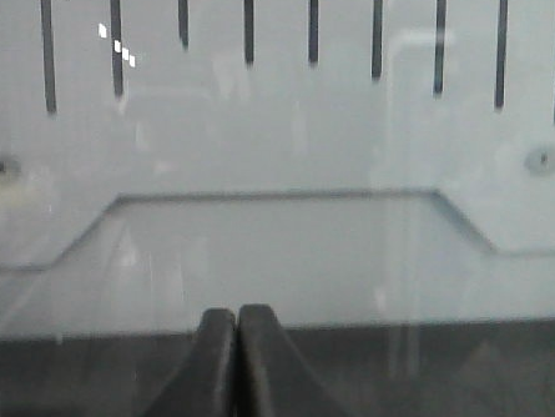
Work out how far point <288, 266> is from the camera's viewpoint. A rough figure will do. 40 inches.
Depth reading at point <188, 234>? A rough figure will do. 38 inches.
What distance is point <351, 276> from the camera at? A rough figure will do. 41 inches.
Using depth, how far is point <342, 36> from point <288, 266>? A rough figure will do. 15 inches.
What is the Euclidean distance between point <386, 271> and point <260, 266>? A rough figure will do. 8 inches.
Distance of point <342, 36> from the lens? A rough figure will do. 37 inches.
